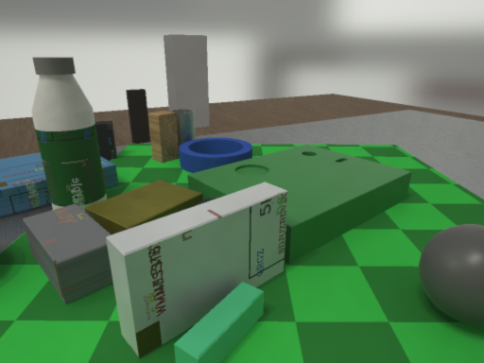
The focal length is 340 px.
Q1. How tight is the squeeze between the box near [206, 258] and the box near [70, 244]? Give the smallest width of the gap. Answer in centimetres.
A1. 4.6

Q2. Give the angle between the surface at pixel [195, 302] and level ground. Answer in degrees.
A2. 90

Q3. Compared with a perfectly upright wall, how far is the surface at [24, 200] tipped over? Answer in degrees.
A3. 0

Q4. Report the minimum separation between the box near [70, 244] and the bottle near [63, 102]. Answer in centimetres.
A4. 3.1

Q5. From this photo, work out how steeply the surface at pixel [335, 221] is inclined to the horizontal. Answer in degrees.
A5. 90

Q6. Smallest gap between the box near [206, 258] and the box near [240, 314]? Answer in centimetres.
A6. 0.5

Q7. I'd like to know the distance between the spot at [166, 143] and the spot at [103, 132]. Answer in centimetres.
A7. 9.1

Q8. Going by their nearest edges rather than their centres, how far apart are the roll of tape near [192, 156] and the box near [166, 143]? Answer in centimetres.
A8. 0.9

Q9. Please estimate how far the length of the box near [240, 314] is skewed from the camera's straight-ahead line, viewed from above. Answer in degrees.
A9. 35

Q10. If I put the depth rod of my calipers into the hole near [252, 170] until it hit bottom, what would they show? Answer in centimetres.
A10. 0.3

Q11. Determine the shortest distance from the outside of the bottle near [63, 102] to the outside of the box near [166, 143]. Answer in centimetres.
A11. 13.0

